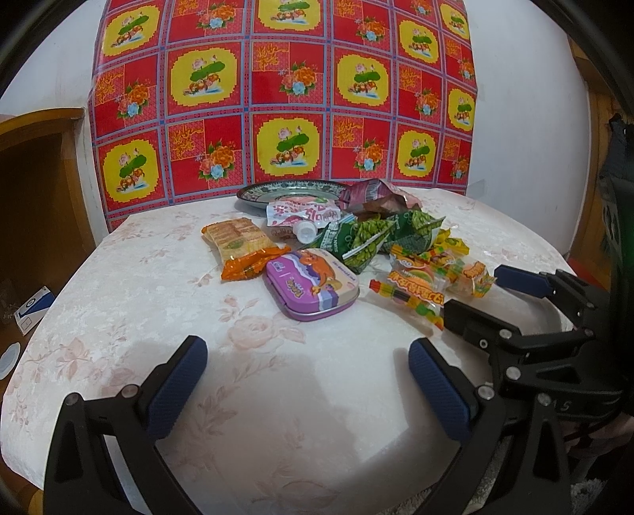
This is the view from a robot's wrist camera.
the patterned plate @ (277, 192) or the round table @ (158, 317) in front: the round table
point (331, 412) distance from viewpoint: 8.8 centimetres
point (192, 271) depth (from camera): 18.1 centimetres
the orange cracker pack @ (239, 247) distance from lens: 16.9 centimetres
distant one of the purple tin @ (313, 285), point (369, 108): point (369, 108)
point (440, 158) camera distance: 48.2 centimetres
